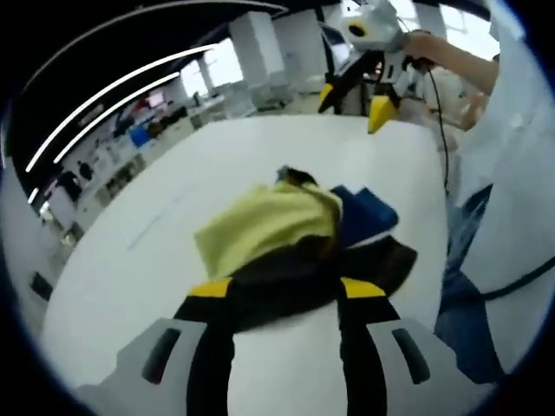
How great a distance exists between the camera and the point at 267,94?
9.850ft

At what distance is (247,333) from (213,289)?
0.13 meters

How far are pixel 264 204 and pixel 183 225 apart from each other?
23.5 centimetres

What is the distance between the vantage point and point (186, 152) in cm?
71.0

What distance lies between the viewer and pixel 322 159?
0.40 meters

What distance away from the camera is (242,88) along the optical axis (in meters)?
2.02

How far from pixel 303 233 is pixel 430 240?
183mm

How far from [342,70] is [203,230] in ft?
0.97

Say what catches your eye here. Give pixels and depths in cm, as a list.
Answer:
- blue box (139, 136): 162.7 cm

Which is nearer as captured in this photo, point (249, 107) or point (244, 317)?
point (244, 317)

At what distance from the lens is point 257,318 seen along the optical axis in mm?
183

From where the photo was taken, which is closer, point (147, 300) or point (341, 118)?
point (147, 300)

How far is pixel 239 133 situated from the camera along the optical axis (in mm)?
688

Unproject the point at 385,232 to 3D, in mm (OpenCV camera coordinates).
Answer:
(140, 41, 226)

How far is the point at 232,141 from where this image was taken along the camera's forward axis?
0.63m

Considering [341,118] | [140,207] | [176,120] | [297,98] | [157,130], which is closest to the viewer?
[140,207]

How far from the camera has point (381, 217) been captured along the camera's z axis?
238mm

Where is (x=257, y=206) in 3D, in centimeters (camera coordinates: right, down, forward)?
(-3.1, 0.4, 21.0)
